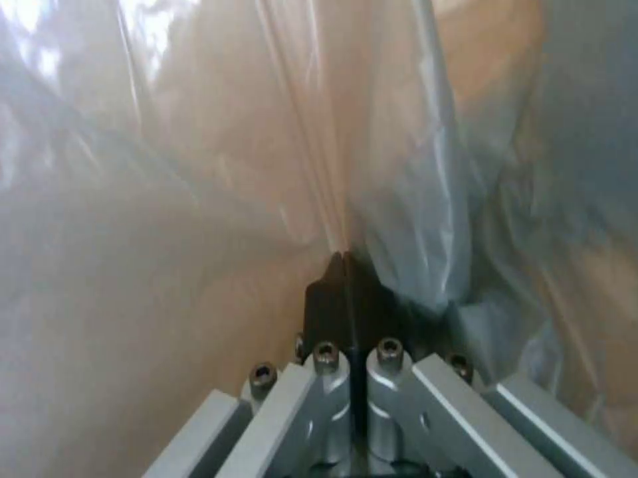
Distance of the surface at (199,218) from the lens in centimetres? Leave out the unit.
15.8
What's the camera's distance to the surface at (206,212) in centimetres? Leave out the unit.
15.8
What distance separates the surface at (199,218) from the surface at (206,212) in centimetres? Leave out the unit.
0.4
